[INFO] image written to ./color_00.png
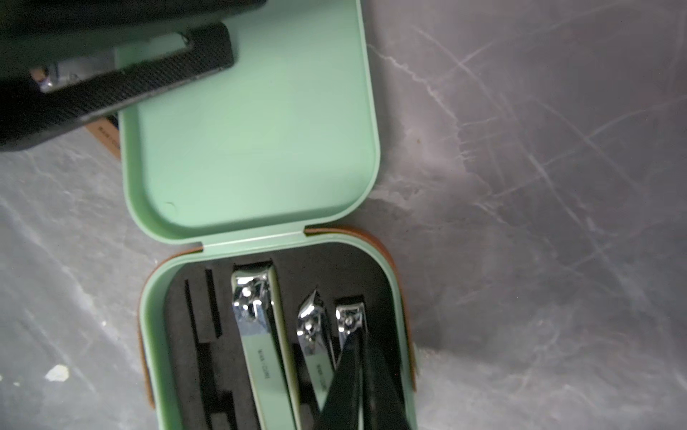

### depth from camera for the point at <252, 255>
3.7 inches.

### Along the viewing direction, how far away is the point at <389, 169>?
3.8 inches.

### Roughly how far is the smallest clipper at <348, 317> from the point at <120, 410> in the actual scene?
4.7 inches.

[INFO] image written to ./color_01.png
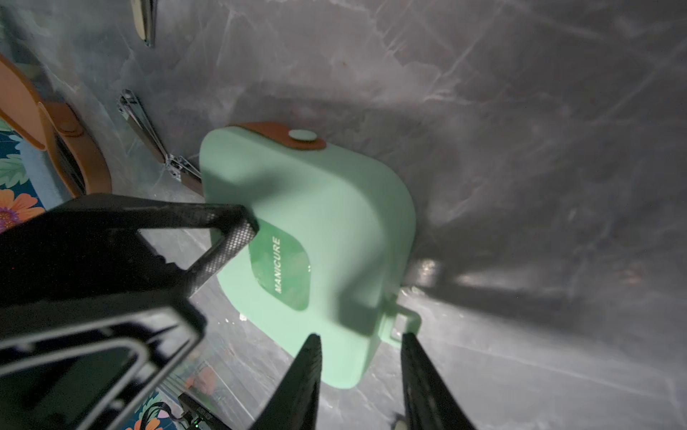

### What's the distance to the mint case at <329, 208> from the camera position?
3.2 inches.

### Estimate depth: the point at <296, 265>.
3.9 inches.

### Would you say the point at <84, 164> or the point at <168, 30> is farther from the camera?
The point at <84, 164>.

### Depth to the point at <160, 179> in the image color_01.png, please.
8.3 inches.

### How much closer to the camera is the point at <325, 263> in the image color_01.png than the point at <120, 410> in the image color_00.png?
0.9 inches.

